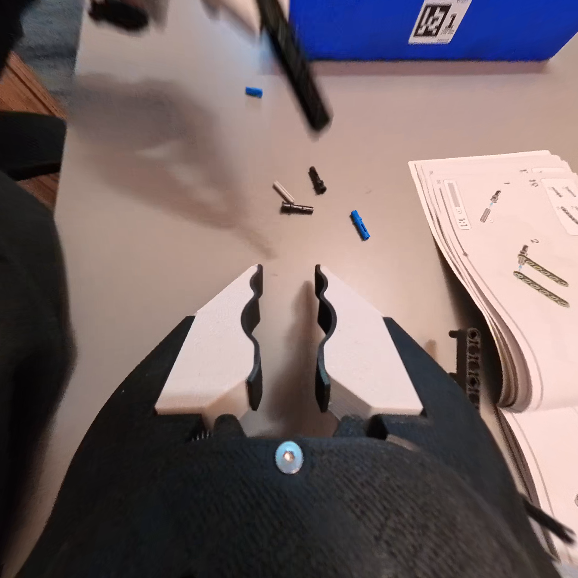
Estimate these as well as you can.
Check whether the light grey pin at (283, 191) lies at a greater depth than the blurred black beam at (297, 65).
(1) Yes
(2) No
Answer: (1)
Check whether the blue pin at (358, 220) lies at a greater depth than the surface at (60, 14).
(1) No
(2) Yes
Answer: (1)
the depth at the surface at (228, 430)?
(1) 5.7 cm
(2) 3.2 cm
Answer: (1)
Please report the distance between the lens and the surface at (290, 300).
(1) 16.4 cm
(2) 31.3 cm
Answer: (1)
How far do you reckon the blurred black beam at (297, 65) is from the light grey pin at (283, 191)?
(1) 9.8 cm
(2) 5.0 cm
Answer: (1)
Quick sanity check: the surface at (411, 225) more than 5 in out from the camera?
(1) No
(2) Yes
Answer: (2)
